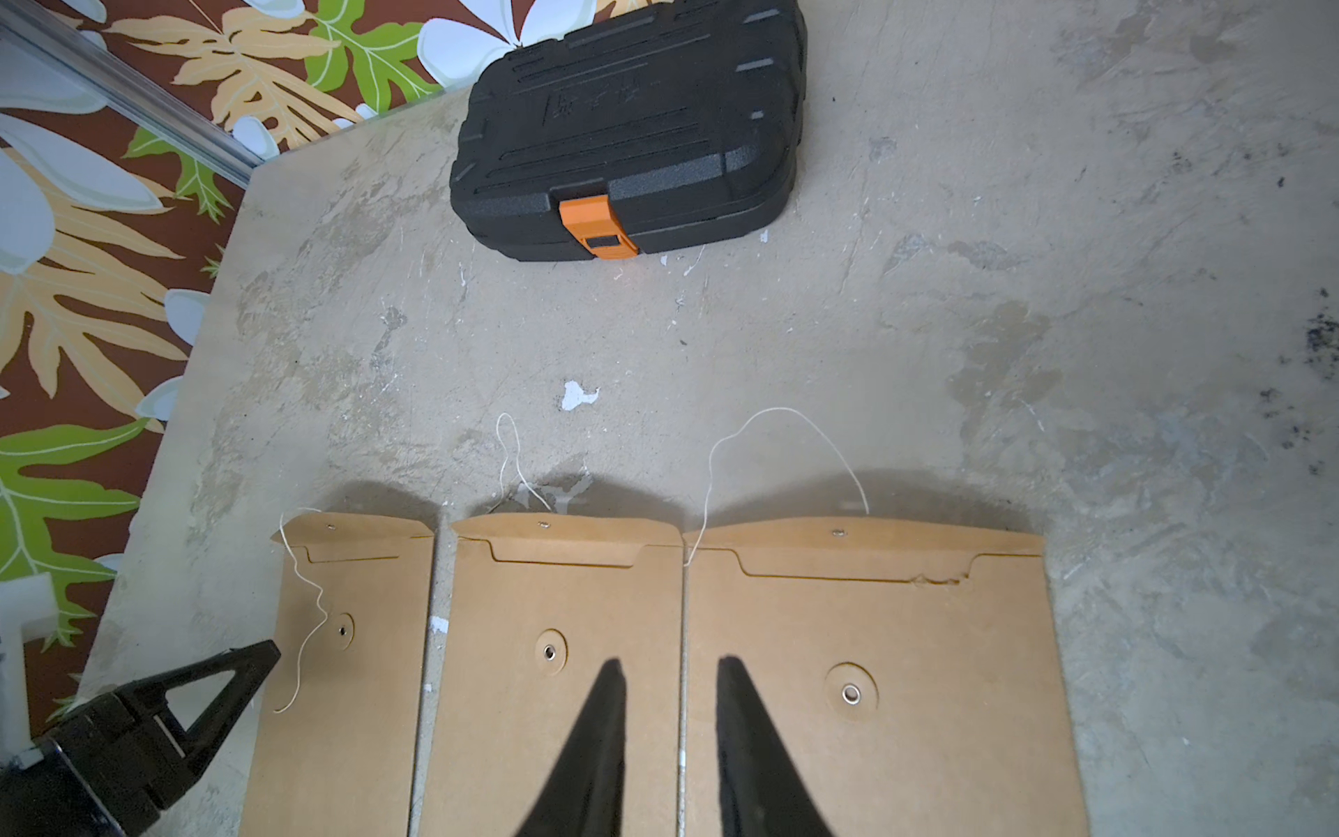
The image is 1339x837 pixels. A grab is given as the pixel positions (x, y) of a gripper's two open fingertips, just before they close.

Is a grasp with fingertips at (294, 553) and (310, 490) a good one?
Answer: No

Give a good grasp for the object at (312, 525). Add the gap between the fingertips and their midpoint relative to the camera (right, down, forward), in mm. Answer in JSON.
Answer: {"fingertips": [[351, 543], [361, 502]], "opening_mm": 31, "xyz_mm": [-256, 81, 386]}

